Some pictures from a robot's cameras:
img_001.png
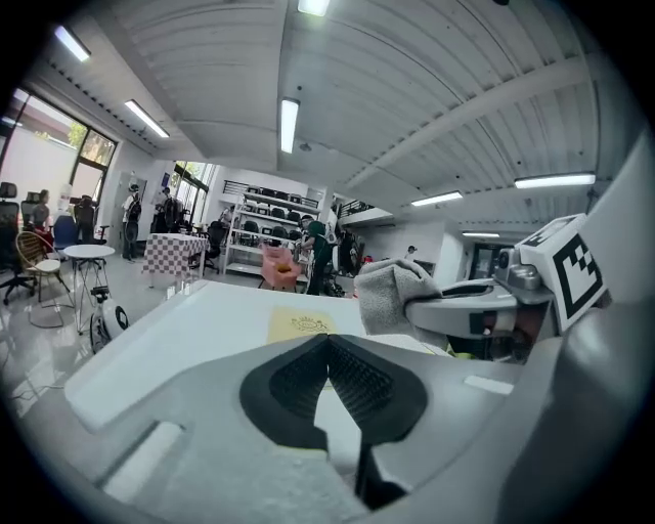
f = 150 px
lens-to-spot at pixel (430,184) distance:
3.0 meters
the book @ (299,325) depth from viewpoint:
0.3 meters
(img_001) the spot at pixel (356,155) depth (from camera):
2.8 meters
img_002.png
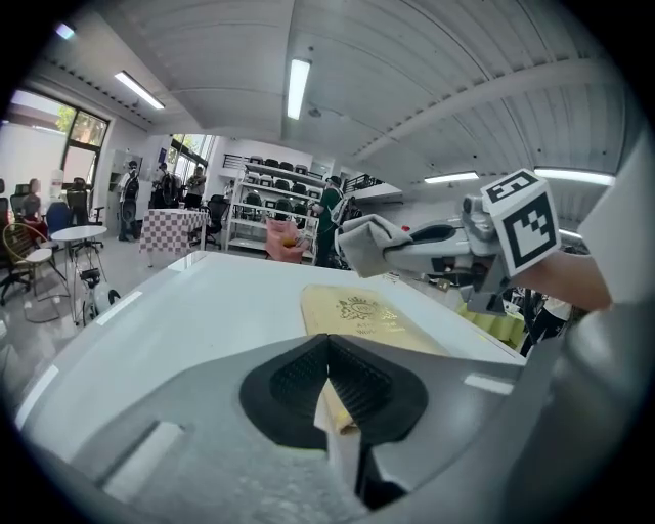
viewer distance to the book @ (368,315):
0.2 meters
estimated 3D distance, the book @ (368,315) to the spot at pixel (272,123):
4.1 meters
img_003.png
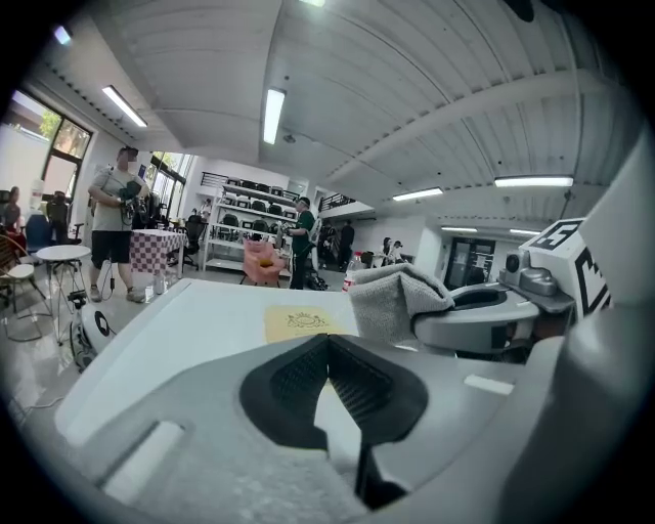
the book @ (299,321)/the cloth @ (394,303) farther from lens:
the book
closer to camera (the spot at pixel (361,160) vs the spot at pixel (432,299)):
the spot at pixel (432,299)
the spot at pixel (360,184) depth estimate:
4.2 meters
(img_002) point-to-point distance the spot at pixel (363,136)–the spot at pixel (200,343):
3.9 meters
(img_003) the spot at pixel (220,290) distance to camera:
0.5 meters
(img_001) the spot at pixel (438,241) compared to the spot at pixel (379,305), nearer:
the spot at pixel (379,305)
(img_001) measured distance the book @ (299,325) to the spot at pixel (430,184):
4.1 meters
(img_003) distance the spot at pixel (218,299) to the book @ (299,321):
0.3 meters
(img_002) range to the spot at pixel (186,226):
1.6 meters
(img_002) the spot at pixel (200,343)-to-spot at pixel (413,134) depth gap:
2.0 meters
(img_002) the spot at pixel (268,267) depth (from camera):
0.5 meters
